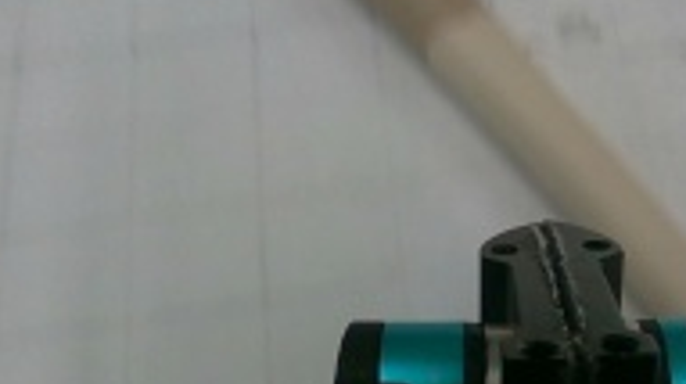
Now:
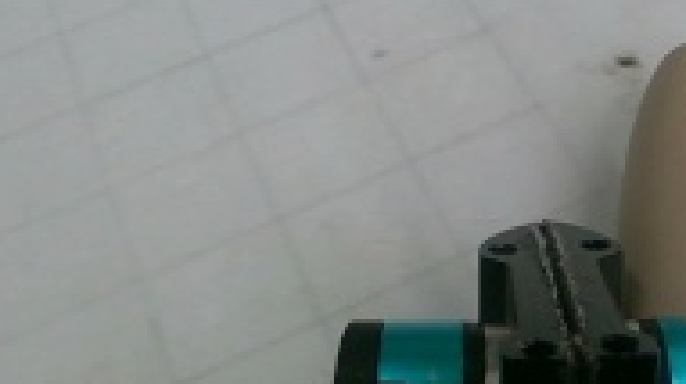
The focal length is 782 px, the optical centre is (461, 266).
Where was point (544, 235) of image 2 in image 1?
on the gripper
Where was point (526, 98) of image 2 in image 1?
out of view
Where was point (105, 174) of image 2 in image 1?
out of view
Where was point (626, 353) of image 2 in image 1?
on the gripper
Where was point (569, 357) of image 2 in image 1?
on the gripper
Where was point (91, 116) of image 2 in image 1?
out of view
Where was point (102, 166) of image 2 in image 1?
out of view
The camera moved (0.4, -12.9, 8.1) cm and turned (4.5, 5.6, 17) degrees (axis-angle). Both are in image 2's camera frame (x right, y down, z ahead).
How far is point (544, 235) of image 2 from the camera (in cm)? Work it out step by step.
In image 1: it moves with the camera, so can't triangulate
Depth ≈ 9.2 cm
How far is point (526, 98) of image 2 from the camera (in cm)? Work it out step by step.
In image 1: out of view, so can't triangulate
Depth ≈ 13.3 cm
